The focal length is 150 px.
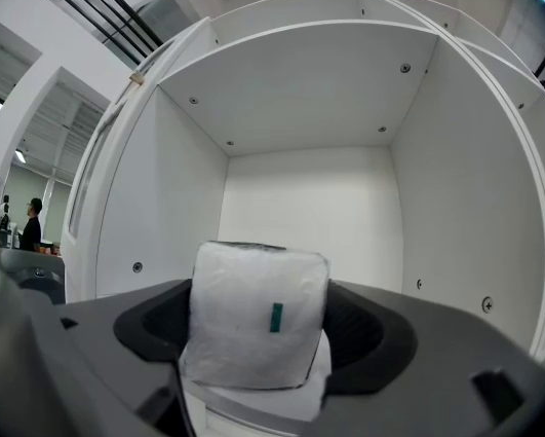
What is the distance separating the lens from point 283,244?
30.5cm

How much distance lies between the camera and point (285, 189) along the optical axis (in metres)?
0.32

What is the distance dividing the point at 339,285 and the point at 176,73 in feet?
0.96

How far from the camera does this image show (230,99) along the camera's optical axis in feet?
0.64

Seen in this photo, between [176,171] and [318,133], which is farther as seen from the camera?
[318,133]

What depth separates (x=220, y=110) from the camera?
217 millimetres

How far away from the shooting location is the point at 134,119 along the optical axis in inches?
5.24

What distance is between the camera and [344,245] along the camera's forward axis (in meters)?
0.28

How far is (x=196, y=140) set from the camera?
0.826 ft

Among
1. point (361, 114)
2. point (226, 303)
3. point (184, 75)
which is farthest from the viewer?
point (361, 114)

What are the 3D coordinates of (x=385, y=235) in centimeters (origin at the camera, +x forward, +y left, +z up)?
(26.0, -21.0, -3.5)

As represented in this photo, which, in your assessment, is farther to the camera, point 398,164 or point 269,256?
point 398,164

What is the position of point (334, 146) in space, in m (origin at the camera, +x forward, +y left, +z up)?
(0.303, -0.134, 0.151)

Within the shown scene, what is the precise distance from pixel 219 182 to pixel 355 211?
0.29 meters

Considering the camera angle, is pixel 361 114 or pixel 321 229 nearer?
pixel 361 114

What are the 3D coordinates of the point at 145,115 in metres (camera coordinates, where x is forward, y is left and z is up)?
(0.145, 0.173, 0.140)

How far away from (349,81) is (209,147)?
278 mm

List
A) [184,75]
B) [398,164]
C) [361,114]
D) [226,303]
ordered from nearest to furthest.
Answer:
[226,303] → [184,75] → [361,114] → [398,164]

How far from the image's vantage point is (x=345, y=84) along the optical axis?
16.1 cm

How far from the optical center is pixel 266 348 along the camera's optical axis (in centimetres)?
6.6

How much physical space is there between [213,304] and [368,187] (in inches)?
12.64

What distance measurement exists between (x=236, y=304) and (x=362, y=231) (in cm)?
27.6

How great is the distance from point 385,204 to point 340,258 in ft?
0.45
